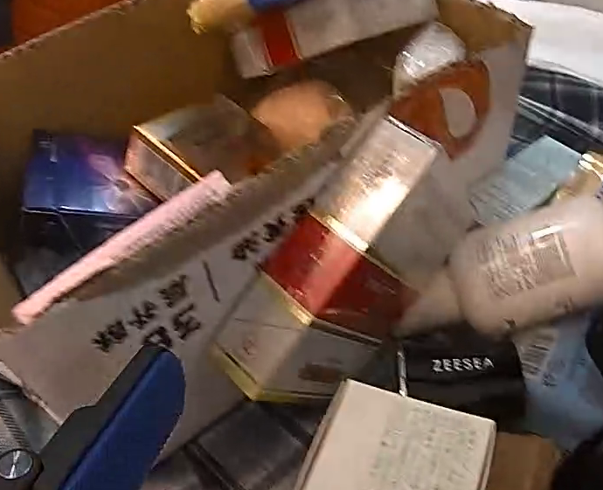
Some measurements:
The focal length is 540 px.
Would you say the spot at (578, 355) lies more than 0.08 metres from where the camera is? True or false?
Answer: true
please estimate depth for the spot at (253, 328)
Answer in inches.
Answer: around 6.1 inches
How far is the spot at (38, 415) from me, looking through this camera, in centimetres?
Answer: around 17.2 centimetres
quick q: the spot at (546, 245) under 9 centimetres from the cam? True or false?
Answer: false
